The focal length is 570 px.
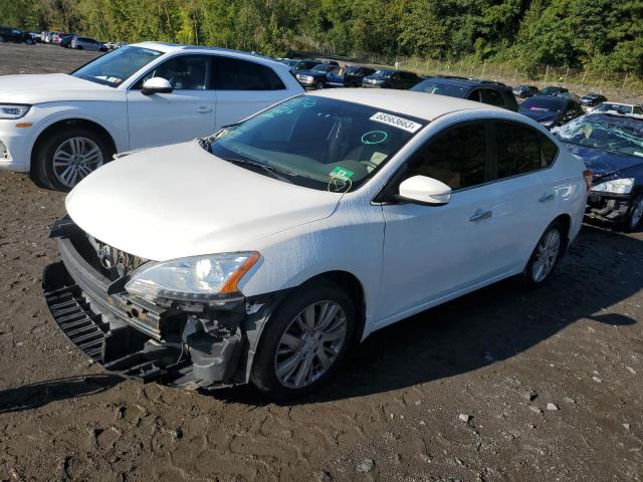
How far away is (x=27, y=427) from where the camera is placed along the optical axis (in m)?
2.87

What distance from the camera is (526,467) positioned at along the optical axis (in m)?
3.06

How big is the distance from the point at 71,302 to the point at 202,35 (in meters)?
43.3

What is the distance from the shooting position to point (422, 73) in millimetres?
63219

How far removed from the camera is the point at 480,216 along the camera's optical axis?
13.4ft

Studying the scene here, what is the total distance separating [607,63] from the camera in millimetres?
55656

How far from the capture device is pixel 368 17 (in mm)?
79750

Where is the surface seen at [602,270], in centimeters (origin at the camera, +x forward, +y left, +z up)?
(631, -313, -33)

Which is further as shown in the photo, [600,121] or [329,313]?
[600,121]

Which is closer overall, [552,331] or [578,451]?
[578,451]

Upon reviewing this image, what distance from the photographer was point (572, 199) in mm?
5273

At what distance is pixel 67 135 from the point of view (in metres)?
6.25

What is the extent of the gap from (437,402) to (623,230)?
5.80 m

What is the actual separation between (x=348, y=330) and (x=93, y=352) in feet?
4.68

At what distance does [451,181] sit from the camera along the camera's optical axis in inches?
155

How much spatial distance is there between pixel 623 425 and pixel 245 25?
45.1 metres

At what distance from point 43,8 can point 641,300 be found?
9088cm

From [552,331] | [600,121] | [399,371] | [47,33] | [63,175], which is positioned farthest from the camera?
[47,33]

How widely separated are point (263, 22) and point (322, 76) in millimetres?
17282

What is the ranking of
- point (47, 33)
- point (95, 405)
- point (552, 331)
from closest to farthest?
1. point (95, 405)
2. point (552, 331)
3. point (47, 33)

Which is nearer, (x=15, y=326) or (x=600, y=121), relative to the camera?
(x=15, y=326)

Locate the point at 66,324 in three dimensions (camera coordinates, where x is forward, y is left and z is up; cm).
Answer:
(321, 144, -48)

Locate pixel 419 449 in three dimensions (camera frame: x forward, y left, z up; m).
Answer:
(3.06, -0.53, -1.13)
